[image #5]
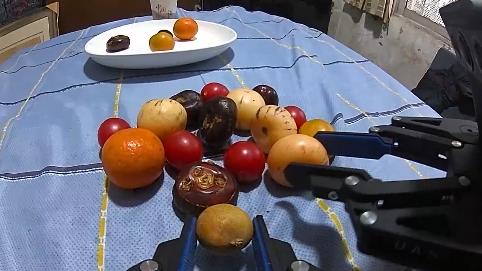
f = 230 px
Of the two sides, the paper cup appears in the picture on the left.
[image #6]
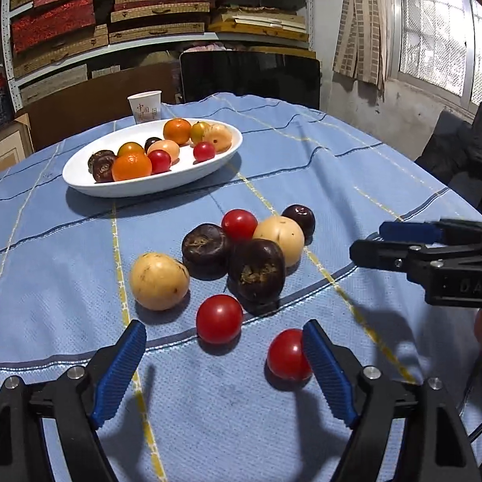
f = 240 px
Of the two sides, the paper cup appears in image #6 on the left.
